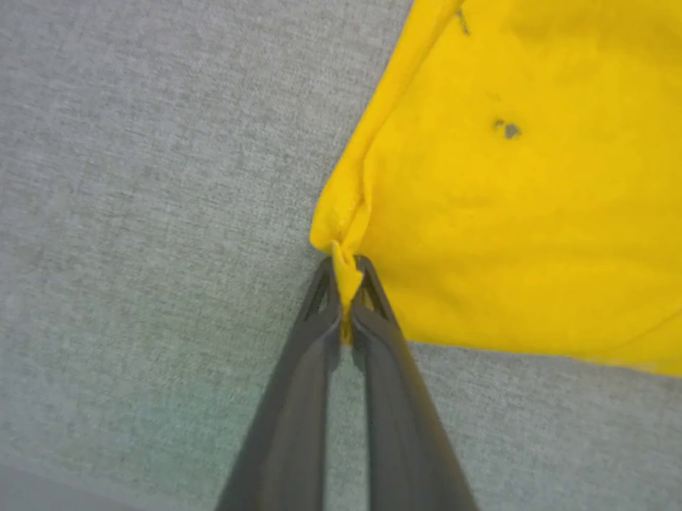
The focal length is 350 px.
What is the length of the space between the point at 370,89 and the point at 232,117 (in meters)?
0.04

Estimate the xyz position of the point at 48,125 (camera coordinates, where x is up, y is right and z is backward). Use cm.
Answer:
(3.7, -8.3, -9.2)

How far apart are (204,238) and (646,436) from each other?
14.5 centimetres

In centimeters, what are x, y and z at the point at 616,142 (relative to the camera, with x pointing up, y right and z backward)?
(3.5, 8.6, -10.6)

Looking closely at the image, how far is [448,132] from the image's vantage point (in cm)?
10.2

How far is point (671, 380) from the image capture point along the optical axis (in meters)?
0.11

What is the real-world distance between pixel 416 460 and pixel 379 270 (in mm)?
53

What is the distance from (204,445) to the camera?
9.5 cm

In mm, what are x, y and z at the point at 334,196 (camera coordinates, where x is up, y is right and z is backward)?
(17, -2, -98)

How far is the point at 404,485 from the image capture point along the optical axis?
0.172ft

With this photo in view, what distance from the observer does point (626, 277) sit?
0.343ft

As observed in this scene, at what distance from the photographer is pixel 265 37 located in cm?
9.9

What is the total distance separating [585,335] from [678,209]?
0.166 feet

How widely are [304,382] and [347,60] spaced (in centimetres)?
8.9

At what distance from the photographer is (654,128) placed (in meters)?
0.11

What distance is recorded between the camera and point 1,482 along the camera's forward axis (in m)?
0.09

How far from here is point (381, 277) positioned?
10.0cm

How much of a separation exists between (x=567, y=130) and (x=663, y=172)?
3.5 centimetres
